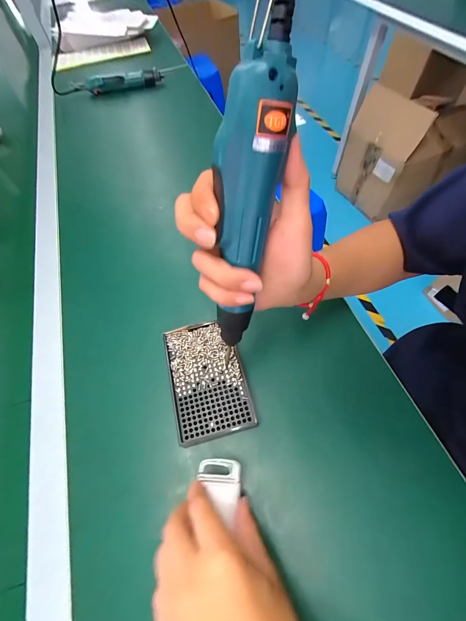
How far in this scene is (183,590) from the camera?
16.6cm

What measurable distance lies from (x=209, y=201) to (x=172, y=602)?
25.3cm

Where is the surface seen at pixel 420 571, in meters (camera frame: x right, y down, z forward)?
(0.195, 0.271, 0.276)

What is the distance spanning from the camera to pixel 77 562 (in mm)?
255

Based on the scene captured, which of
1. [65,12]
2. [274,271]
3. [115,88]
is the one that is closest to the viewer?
[274,271]

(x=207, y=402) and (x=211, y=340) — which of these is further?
(x=211, y=340)

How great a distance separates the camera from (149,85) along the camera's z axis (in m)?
0.757

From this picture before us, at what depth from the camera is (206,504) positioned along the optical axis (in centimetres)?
20.8

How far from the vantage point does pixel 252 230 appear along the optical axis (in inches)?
7.17

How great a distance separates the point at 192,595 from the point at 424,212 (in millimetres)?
390

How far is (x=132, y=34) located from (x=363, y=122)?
0.914 m

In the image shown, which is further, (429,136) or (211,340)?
(429,136)

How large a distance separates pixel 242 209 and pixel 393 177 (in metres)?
1.276

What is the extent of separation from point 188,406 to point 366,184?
1.300m

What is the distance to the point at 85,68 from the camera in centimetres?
71.4

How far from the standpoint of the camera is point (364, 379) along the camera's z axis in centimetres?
33.8

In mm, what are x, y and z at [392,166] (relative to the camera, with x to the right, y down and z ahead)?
(661, -599, 1104)

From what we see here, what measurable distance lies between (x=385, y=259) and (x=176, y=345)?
0.958 ft

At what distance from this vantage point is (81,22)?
3.128 feet

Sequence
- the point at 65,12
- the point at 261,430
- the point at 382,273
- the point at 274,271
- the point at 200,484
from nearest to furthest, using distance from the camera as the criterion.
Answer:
the point at 274,271 < the point at 200,484 < the point at 261,430 < the point at 382,273 < the point at 65,12

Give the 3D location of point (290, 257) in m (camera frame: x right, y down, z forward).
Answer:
(0.044, -0.040, 0.202)

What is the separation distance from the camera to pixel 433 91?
1.192 metres

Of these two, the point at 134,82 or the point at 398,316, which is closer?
the point at 134,82
